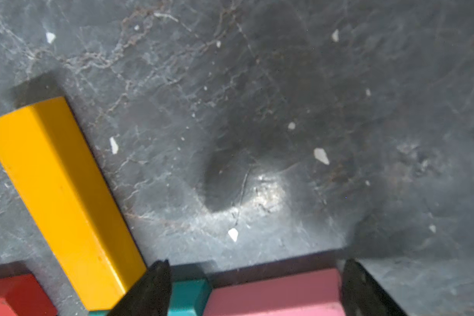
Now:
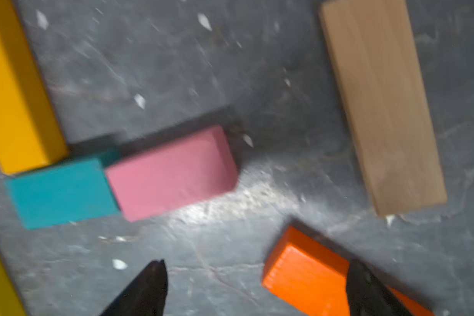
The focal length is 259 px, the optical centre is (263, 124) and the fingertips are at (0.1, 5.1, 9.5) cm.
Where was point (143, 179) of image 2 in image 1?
out of view
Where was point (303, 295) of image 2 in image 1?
out of view
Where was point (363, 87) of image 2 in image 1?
out of view
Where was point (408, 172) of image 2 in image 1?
out of view
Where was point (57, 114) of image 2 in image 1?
[136, 241]
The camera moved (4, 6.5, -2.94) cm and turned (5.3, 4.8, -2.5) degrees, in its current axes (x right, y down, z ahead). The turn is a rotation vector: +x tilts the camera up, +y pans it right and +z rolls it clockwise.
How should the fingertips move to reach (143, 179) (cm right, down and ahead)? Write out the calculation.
Match in image 1: out of view, so can't triangulate
Depth by eye ~ 12.8 cm
Right of the camera ~ -5.9 cm
Down from the camera ~ 2.5 cm
From the fingertips = (right, down, depth) - fingertips = (-5.9, 2.5, 12.8) - (0.1, 5.1, 9.5) = (-6.0, -2.6, 3.3) cm
Would closing now pinch that exact spot? no
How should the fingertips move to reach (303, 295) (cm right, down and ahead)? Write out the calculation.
Match in image 1: out of view, so can't triangulate
Depth by eye ~ 13.2 cm
Right of the camera ~ 2.0 cm
Down from the camera ~ 8.1 cm
From the fingertips = (right, down, depth) - fingertips = (2.0, 8.1, 13.2) - (0.1, 5.1, 9.5) = (1.9, 3.0, 3.7) cm
Would closing now pinch that exact spot? no
